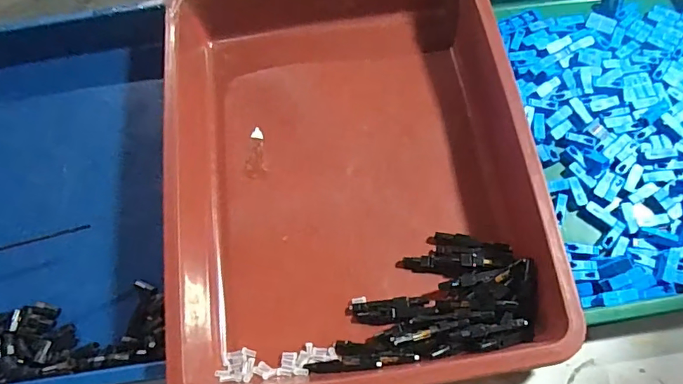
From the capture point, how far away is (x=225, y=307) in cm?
35.8

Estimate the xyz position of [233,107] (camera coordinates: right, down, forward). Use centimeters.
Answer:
(-9.4, -7.3, 43.2)

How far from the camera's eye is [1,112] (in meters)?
0.455

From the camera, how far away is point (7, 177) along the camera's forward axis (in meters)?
0.425

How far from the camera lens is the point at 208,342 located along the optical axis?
1.098ft

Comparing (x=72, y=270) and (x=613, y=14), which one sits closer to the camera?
(x=72, y=270)

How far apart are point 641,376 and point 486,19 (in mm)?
289

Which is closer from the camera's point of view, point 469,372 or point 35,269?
point 469,372

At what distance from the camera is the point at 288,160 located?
0.410 metres

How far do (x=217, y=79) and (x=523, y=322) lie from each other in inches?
12.84

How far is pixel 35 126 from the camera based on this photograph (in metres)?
0.446

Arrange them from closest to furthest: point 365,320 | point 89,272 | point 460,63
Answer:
1. point 365,320
2. point 89,272
3. point 460,63

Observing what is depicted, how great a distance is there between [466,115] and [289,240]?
18.5 cm

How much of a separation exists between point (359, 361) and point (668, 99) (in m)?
0.341

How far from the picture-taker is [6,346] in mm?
360

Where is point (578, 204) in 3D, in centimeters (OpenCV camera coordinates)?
(18.8, 1.0, 37.3)

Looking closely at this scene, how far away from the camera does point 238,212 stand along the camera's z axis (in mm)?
391

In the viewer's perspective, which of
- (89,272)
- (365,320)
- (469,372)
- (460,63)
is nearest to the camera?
(469,372)

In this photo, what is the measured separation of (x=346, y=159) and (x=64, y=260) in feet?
0.801

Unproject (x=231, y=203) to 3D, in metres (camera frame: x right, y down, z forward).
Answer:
(-0.089, 0.011, 0.393)

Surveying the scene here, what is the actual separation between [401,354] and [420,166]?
154 millimetres

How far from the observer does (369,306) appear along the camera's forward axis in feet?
1.146
